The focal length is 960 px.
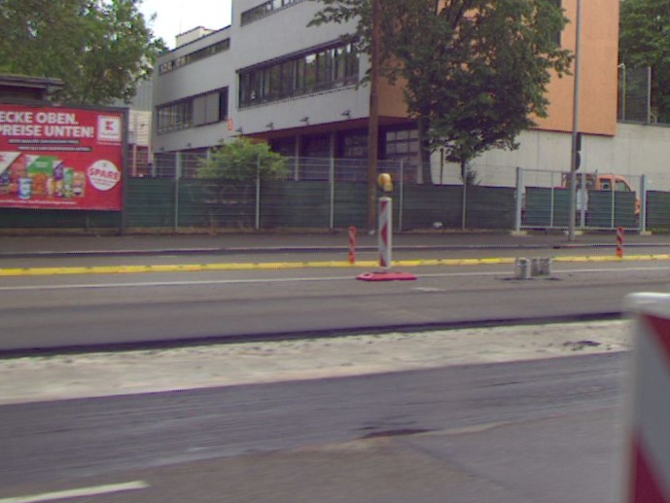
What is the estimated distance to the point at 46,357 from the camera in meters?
8.36

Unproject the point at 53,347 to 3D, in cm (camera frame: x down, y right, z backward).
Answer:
(80, -245, -855)

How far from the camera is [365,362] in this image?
846 centimetres

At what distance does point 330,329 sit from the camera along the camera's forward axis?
32.6 ft

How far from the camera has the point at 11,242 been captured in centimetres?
2259

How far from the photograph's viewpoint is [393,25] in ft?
116

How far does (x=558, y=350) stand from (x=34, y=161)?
19.4 m

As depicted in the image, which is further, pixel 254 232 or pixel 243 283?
pixel 254 232

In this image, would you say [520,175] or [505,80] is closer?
[505,80]

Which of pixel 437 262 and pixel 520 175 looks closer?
pixel 437 262

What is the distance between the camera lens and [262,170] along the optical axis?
28.8 meters

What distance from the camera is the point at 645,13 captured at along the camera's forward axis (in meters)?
57.2

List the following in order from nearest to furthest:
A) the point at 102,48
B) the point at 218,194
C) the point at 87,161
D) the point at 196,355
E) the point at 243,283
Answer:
the point at 196,355 → the point at 243,283 → the point at 87,161 → the point at 218,194 → the point at 102,48

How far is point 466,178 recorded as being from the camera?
3224cm

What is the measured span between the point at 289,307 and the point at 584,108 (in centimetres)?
3348

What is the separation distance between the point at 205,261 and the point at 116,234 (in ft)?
27.7

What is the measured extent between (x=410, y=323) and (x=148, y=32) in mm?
56945

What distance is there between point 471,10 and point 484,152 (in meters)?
7.95

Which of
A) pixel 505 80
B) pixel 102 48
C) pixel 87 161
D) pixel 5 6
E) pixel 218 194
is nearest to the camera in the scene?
pixel 5 6

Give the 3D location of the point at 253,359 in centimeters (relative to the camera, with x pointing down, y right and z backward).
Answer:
(90, -71, -847)

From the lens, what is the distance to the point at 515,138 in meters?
40.0

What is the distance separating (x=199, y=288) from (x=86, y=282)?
73.0 inches

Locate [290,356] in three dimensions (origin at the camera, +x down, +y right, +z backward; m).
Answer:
(0.89, -0.39, -8.59)
